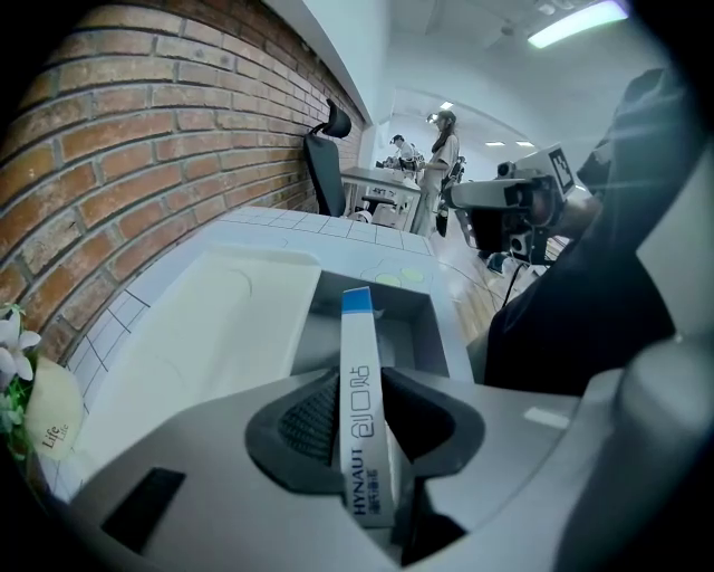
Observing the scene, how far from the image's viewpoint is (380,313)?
0.209 meters

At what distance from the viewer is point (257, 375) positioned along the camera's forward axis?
0.291ft

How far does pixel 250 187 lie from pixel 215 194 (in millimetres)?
157

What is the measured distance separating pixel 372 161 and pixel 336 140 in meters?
1.469

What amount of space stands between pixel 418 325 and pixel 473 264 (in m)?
2.525

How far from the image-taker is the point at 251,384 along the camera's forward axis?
84mm

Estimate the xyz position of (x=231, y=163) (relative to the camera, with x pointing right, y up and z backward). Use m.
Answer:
(-0.382, 0.364, -0.365)

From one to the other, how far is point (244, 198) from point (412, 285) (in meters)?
0.596

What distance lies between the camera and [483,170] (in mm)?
3009

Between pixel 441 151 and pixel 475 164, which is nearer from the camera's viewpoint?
pixel 441 151

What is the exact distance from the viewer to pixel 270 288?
140 millimetres

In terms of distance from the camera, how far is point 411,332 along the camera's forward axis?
207mm

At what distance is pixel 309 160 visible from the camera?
627 mm

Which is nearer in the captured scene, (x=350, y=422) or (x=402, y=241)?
(x=350, y=422)

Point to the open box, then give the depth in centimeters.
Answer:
(431, 324), 16.9 centimeters

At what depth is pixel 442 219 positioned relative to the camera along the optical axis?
7.226 feet

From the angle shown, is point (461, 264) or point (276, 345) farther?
point (461, 264)

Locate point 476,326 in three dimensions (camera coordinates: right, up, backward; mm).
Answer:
(1020, -358, -1279)
